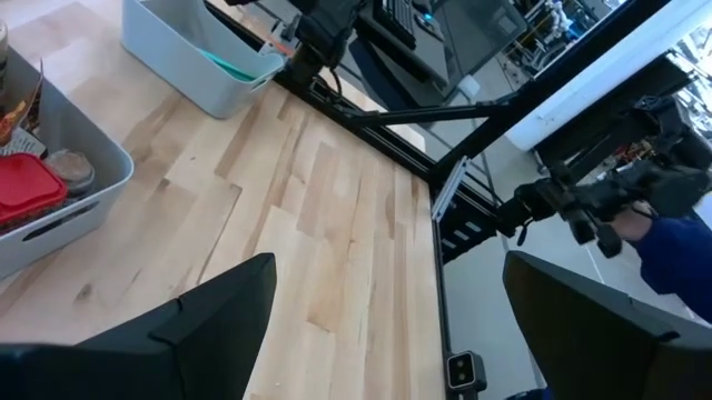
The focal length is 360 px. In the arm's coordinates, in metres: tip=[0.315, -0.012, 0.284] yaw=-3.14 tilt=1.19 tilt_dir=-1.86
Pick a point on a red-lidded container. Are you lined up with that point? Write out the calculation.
Red-lidded container: pixel (33, 190)
Where the gripper would land if it went straight down: below the image
Offset right in the image ≈ -0.147 m
Offset up in the image ≈ 0.118 m
Image right, in the arm's axes = (cos(yaw), sin(yaw)) = (cos(-3.14), sin(-3.14)) = (-1.000, -0.002)
Image up, in the arm's axes = (-sin(yaw), cos(yaw)) = (0.002, -1.000)
Move = offset right × image right + offset up × image up = -0.147 × (-1.000, -0.002) + 0.118 × (0.002, -1.000) = (0.147, -0.118) m
New position = tip + move = (0.315, -0.012) + (0.147, -0.118) = (0.462, -0.130) m
Distance to move = √(0.147² + (-0.118)²) = 0.189 m
Lined up (within 0.02 m)? 0.189 ≥ 0.02, so no
